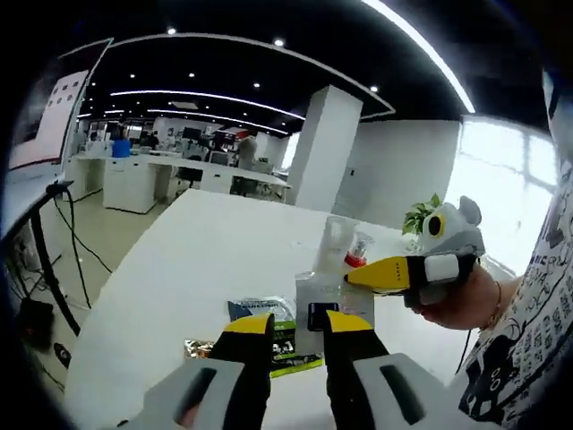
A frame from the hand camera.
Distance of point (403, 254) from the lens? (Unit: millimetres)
848

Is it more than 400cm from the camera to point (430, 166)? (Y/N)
N

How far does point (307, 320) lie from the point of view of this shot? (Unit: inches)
4.8

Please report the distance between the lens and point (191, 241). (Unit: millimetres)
428

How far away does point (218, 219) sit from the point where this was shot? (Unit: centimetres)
62.6

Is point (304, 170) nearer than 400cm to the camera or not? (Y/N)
Y

